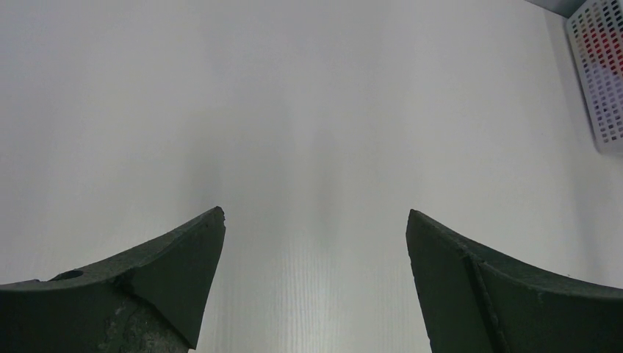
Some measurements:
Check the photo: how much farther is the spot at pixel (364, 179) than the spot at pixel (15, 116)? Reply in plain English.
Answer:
Relative to the camera, the spot at pixel (364, 179) is deeper than the spot at pixel (15, 116) by 109 mm.
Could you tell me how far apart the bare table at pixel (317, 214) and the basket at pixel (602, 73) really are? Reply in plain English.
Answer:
Measured in 3D, the distance from the bare table at pixel (317, 214) to the basket at pixel (602, 73) is 584 mm.
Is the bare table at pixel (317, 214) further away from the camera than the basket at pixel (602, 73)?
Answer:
No
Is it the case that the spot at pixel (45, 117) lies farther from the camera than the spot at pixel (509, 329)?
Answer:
Yes
